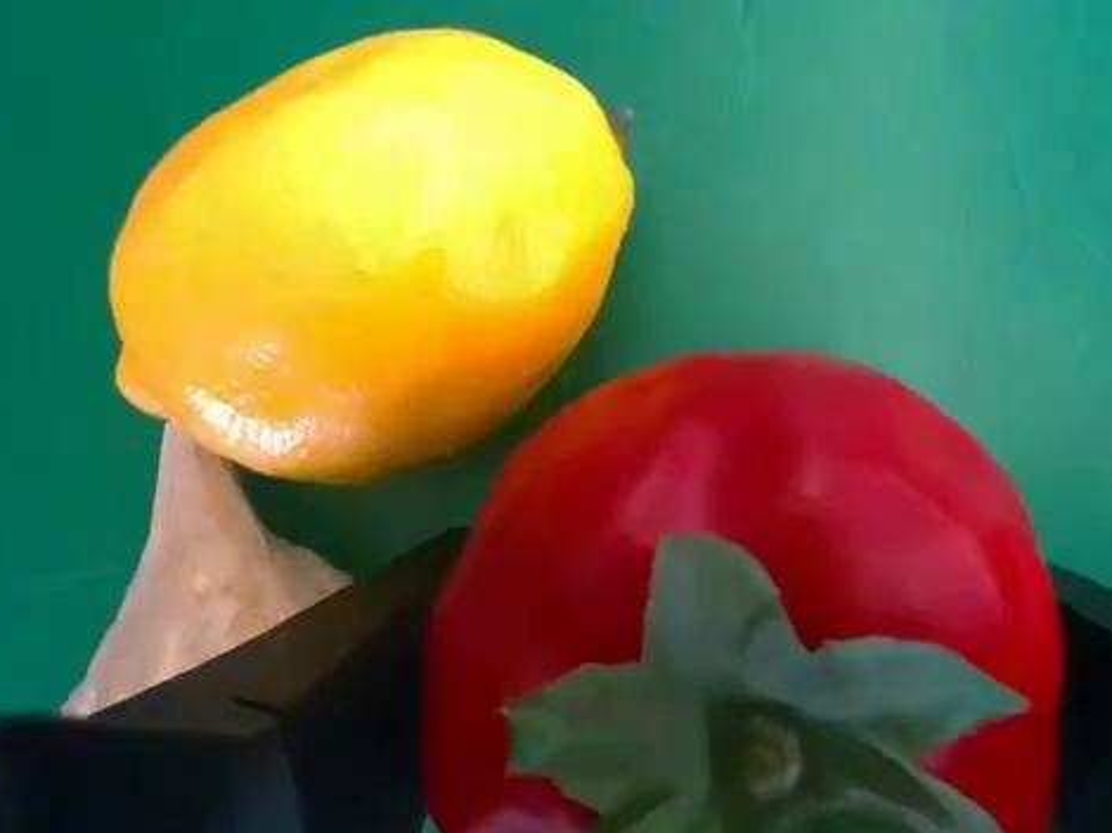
The real-world length of the lemon @ (367, 242) comes to approximately 7.2 cm.
Of the red tomato @ (744, 590) and the lemon @ (367, 242), the more distant from the viewpoint is the lemon.
The lemon @ (367, 242) has a width of 4.8 cm.
In the real scene, the lemon @ (367, 242) and the red tomato @ (744, 590) are separated by 5.7 cm, point to point.
The camera is separated from the garlic bulb @ (197, 588) by 10.2 cm.
